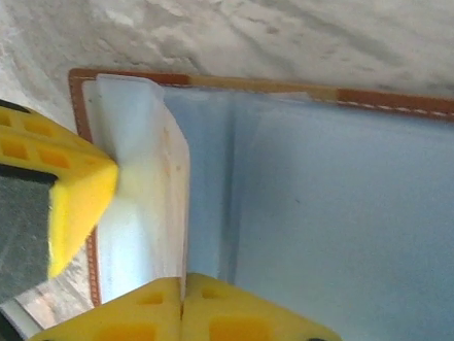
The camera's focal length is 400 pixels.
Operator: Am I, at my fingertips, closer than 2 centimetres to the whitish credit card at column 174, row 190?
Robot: no
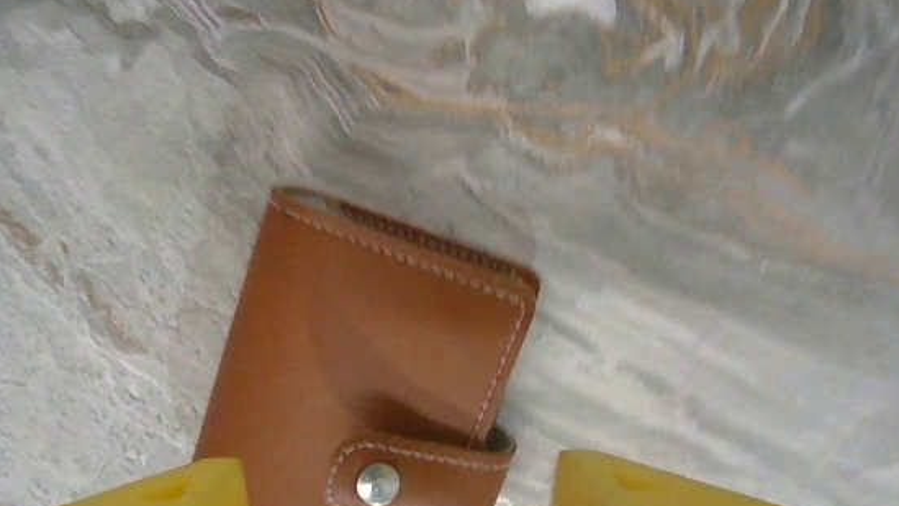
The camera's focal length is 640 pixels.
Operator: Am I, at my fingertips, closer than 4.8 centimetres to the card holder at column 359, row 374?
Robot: no
